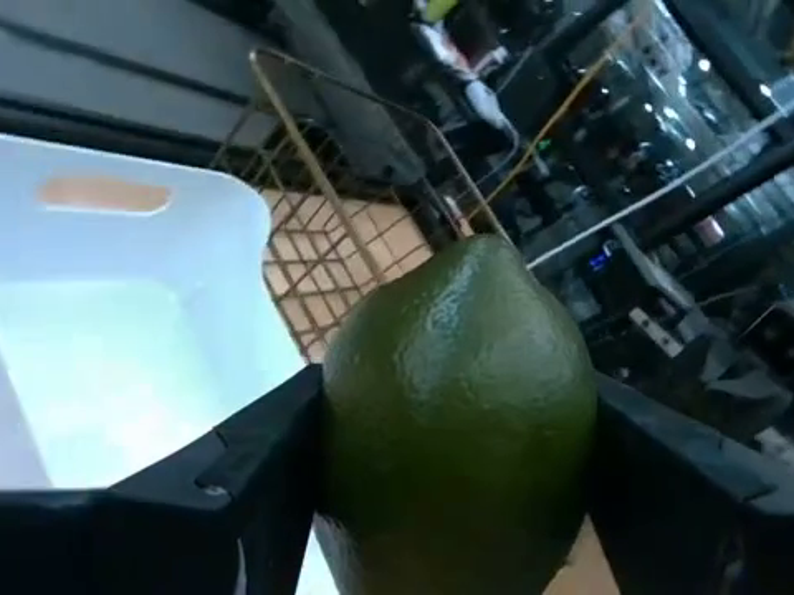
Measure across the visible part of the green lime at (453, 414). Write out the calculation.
Actual size ≈ 4.2 cm
Edges: (326, 414), (596, 414)
Apparent size = 596 - 326 = 270 px
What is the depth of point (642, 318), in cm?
43.6
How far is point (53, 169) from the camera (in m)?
0.192
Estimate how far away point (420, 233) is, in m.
0.621
